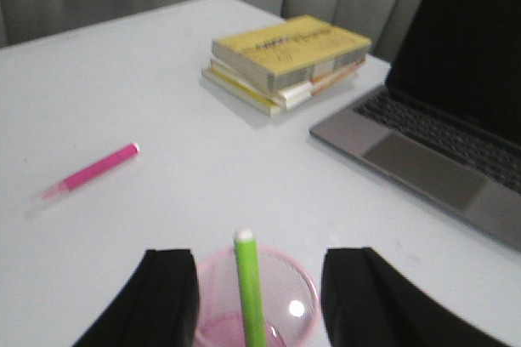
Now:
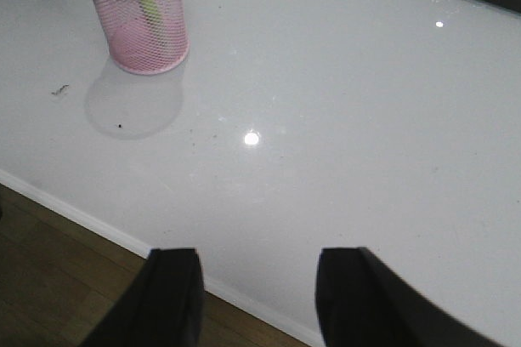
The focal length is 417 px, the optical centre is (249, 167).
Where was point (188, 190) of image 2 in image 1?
out of view
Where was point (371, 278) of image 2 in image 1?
on the gripper
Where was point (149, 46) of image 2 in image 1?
out of view
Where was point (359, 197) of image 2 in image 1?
out of view
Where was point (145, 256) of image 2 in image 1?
out of view
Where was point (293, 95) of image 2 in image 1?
out of view
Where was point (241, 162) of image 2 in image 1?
out of view
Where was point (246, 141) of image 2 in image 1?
out of view
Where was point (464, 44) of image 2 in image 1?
out of view
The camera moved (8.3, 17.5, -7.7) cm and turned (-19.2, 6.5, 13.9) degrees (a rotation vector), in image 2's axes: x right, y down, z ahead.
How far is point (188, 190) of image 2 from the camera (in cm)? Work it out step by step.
Match in image 1: out of view, so can't triangulate
Depth by eye ≈ 36.1 cm
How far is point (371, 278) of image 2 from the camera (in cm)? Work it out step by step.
Match in image 1: it moves with the camera, so can't triangulate
Depth by eye ≈ 9.1 cm
